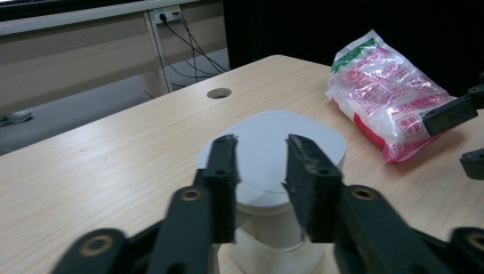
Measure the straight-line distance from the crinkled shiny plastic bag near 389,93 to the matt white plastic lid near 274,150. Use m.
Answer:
0.247 m
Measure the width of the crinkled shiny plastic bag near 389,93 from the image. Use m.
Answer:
0.121 m
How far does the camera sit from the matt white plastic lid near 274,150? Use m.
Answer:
0.149 m
